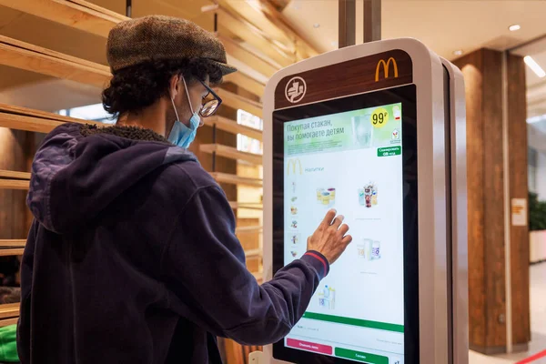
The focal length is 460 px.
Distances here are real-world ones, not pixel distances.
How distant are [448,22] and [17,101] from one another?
4048 mm

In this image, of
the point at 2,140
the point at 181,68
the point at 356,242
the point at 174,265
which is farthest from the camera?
the point at 2,140

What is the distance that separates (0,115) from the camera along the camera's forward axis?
5.39ft

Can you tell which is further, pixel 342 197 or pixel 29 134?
pixel 29 134

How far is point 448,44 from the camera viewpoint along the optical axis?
208 inches

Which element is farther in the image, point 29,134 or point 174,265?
point 29,134

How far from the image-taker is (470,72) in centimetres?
566

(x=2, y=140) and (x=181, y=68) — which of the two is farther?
(x=2, y=140)

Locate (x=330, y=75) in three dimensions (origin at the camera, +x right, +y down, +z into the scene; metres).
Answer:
(0.18, -0.33, 1.41)

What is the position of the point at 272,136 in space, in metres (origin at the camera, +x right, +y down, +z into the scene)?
(0.00, -0.16, 1.58)

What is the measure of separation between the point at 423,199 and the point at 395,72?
0.35m

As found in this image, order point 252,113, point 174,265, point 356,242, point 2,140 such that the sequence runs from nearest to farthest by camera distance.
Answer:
point 174,265 → point 356,242 → point 2,140 → point 252,113

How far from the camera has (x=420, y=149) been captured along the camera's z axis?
118 centimetres

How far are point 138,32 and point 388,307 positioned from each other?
3.11ft

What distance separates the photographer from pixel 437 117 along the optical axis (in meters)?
1.17

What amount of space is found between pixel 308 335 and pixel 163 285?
71 cm

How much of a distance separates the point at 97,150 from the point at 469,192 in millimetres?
5510

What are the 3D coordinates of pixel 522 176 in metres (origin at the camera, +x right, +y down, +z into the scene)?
(3.07, -0.07, 5.69)

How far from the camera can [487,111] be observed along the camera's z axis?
18.3 feet

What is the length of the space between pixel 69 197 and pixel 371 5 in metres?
1.15

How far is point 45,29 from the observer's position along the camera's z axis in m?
2.40

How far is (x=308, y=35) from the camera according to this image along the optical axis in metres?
4.91

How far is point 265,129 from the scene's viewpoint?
1596 mm
